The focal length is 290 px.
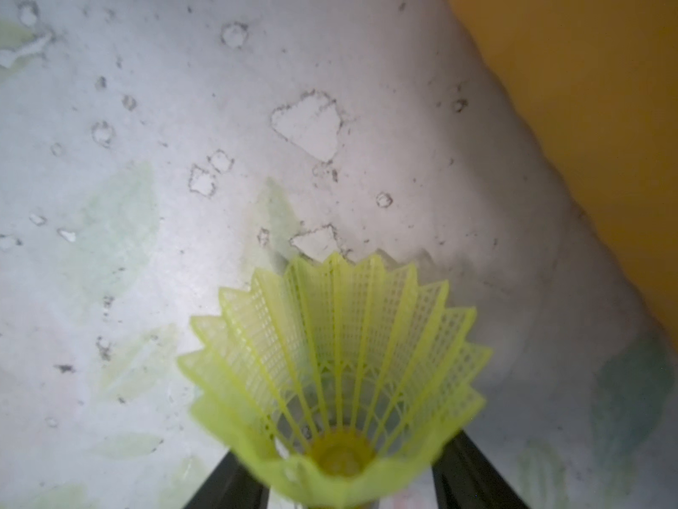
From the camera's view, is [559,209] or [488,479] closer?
[488,479]

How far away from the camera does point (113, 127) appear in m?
0.089

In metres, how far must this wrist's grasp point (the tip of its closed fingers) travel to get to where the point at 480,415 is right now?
0.050

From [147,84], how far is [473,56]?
3.88 inches

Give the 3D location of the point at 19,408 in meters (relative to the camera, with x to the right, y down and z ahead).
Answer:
(-0.111, 0.050, 0.099)

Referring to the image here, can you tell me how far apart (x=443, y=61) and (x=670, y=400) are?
0.140m

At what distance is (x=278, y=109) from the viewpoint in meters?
0.089

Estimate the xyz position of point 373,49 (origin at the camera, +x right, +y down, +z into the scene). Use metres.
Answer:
(0.011, -0.057, 0.088)

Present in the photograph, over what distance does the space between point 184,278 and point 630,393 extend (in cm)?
16.4

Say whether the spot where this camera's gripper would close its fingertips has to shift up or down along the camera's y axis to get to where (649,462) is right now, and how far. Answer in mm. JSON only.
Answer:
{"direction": "down", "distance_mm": 21}

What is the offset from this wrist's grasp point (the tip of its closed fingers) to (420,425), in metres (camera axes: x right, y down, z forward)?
(0.023, -0.005, -0.009)

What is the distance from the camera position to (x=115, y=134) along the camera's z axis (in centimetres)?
8.9

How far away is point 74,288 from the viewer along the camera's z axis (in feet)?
0.310

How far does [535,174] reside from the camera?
93 millimetres

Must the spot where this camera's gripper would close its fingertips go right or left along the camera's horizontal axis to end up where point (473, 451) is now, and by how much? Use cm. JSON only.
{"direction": "right", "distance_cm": 3.1}

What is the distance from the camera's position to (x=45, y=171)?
90 mm

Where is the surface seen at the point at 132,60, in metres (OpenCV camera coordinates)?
(-0.061, -0.053, 0.087)

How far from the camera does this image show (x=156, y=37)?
0.086 metres

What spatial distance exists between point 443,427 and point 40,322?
5.18 inches

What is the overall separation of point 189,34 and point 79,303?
86 mm

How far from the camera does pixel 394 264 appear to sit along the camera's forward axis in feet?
0.313

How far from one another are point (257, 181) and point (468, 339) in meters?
0.087

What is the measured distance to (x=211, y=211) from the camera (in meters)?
0.093

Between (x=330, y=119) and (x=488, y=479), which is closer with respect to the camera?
(x=488, y=479)
